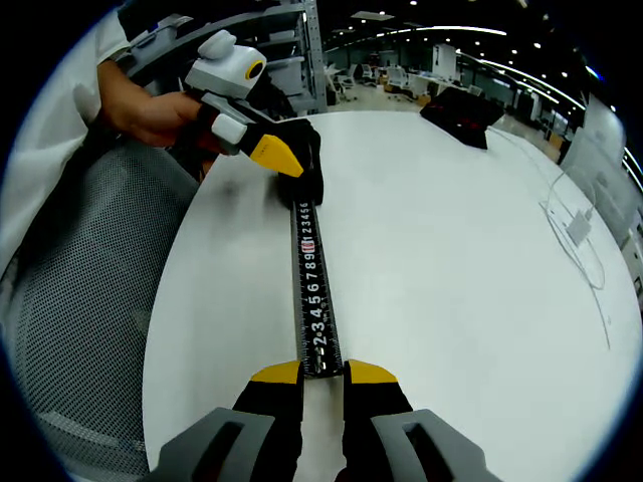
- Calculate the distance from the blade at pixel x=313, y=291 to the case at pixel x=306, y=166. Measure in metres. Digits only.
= 0.129
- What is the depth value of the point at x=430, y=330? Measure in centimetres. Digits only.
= 13.7
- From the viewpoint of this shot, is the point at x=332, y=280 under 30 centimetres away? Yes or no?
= Yes
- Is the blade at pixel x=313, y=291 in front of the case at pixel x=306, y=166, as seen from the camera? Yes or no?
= Yes
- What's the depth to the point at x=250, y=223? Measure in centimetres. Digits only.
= 21.4
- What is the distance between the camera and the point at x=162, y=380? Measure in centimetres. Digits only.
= 11.9
